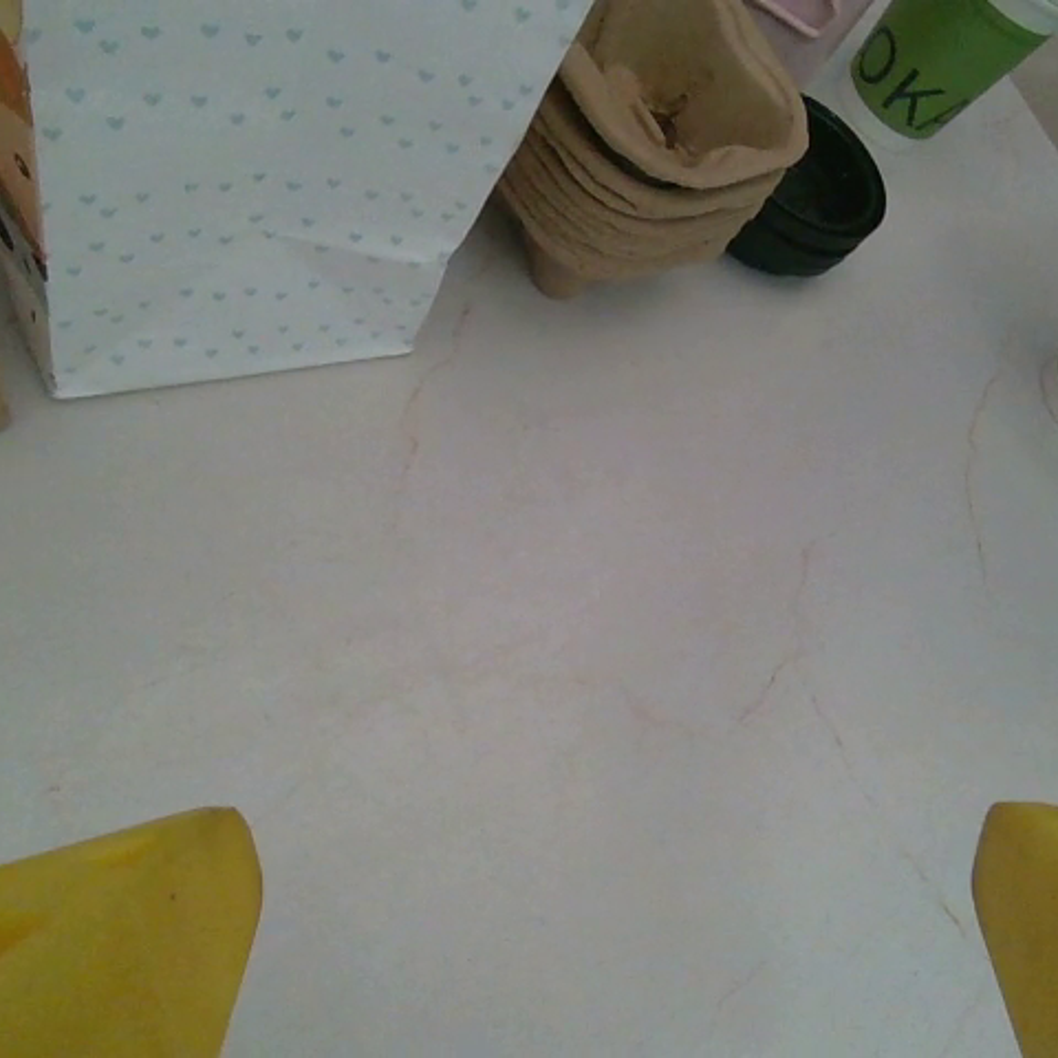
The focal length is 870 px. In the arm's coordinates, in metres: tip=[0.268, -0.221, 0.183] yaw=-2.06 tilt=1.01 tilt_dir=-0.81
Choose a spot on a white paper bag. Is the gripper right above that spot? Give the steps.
White paper bag: pixel (272, 179)
Going straight down, the gripper lands at: (330, 929)
Gap right in the picture ≈ -0.052 m
Gap up in the picture ≈ 0.159 m
Picture right, in the arm's axes = (cos(yaw), sin(yaw)) = (cos(-2.06), sin(-2.06)) = (-0.470, -0.883)
Picture up, in the arm's axes = (-sin(yaw), cos(yaw)) = (0.883, -0.470)
Move = gap right · picture right + gap up · picture up = -0.052 · (-0.470, -0.883) + 0.159 · (0.883, -0.470) = (0.165, -0.029) m
Target = tip + move = (0.268, -0.221) + (0.165, -0.029) = (0.433, -0.250) m
Distance to move = √(0.165² + (-0.029)²) = 0.168 m
Lined up (within 0.02 m)? 0.168 ≥ 0.02, so no
